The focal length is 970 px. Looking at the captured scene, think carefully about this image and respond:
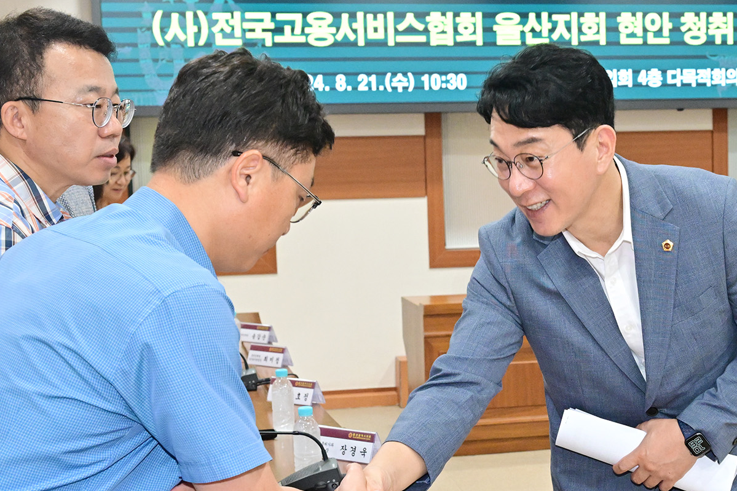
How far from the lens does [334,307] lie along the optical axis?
6342 millimetres

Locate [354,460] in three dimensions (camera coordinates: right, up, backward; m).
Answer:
(-0.03, -0.52, -2.34)

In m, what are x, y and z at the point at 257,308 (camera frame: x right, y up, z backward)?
(-0.71, -0.41, -6.27)

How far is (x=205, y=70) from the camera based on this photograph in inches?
50.0

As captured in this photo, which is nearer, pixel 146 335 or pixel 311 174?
pixel 146 335

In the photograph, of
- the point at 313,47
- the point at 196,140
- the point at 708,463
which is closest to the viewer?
the point at 196,140

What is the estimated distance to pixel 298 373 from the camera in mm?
6206

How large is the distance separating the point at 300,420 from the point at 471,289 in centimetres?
103

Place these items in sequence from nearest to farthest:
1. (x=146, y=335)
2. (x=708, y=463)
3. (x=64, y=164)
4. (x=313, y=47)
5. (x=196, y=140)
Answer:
1. (x=146, y=335)
2. (x=196, y=140)
3. (x=708, y=463)
4. (x=64, y=164)
5. (x=313, y=47)

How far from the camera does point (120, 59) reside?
5679 millimetres

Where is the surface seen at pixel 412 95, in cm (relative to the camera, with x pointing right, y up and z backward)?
(27, 91, -597)

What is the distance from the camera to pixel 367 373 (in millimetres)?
6373

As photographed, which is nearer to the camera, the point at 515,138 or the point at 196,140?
the point at 196,140

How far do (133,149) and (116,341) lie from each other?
11.1 ft

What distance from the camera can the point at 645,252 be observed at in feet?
5.65

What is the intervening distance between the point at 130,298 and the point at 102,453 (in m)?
0.19

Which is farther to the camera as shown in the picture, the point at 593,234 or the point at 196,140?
the point at 593,234

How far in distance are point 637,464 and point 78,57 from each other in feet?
4.51

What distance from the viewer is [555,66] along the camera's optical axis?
1666mm

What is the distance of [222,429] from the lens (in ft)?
3.54

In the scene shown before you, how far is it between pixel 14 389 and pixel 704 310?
1172mm

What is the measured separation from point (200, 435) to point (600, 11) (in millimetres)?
5542

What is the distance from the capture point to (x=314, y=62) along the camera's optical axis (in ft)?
19.3
